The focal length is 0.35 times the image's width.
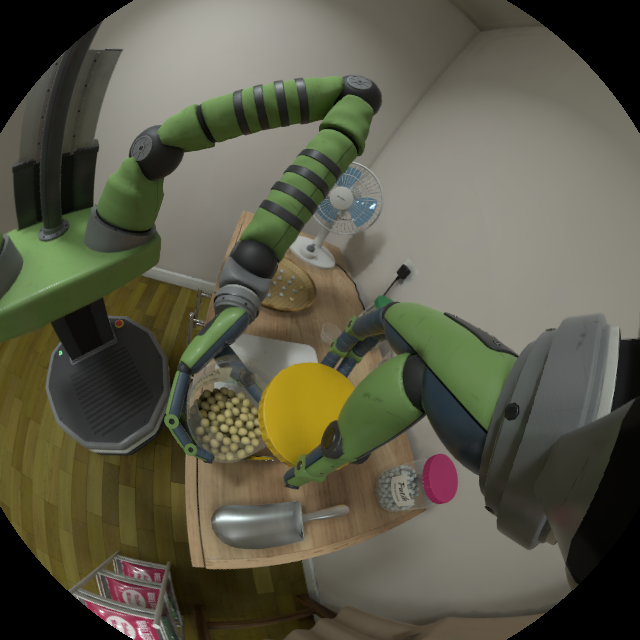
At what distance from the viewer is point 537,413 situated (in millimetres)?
25

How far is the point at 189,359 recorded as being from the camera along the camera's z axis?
214mm

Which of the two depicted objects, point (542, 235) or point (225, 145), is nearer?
point (542, 235)

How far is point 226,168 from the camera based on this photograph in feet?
2.963

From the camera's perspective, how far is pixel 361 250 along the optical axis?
92.3 cm

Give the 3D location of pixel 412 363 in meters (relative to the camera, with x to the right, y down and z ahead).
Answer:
(0.034, 0.016, 0.076)

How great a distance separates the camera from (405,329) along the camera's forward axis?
0.301 feet

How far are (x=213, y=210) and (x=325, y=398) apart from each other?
4.182 feet

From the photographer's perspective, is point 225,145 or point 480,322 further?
point 225,145

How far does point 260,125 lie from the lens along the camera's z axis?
0.274 meters

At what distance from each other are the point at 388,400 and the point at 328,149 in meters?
0.339

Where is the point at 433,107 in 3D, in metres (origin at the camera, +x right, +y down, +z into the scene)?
(0.536, -1.003, 0.608)

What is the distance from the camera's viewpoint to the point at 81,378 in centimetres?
49.9

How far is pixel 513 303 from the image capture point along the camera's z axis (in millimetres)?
348

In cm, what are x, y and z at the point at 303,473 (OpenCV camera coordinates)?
(-1.0, 9.4, 11.4)

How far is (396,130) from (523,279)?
41.76 inches

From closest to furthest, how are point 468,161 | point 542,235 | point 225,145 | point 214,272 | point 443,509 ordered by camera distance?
point 542,235 < point 443,509 < point 468,161 < point 225,145 < point 214,272

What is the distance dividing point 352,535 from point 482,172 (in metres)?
0.934

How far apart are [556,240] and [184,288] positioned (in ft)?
6.096

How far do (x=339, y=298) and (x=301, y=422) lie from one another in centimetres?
61.3

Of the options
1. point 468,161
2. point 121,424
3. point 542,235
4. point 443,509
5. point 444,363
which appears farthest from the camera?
point 121,424

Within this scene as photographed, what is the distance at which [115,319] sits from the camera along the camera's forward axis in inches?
29.03
